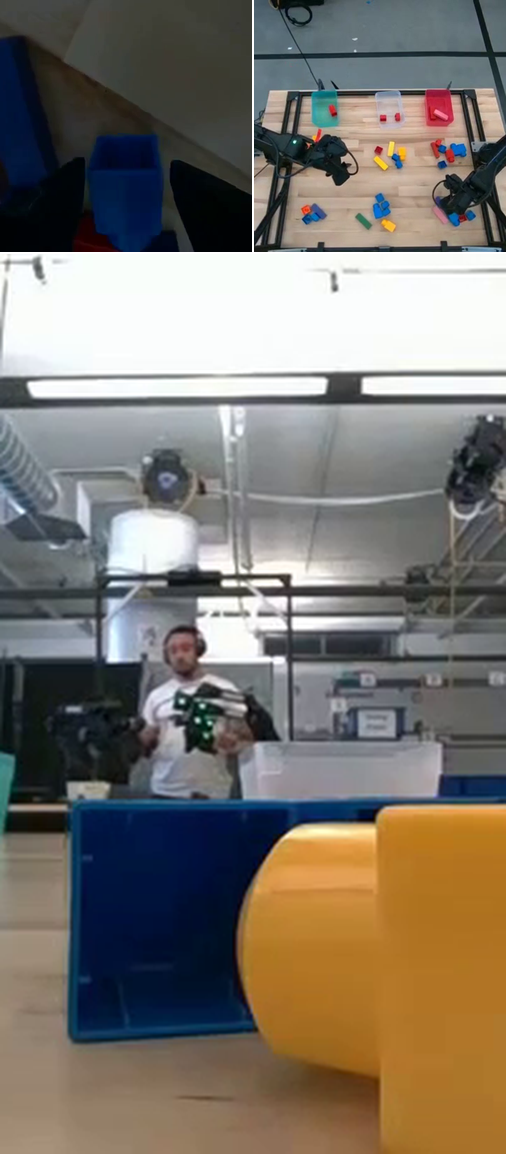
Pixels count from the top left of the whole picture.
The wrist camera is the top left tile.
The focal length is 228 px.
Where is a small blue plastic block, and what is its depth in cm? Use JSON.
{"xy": [123, 178], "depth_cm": 10.0}
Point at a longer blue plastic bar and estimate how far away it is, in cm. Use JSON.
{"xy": [8, 111], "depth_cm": 10.5}
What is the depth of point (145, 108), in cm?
11.3
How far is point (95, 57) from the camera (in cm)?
10.4
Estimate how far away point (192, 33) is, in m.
0.095
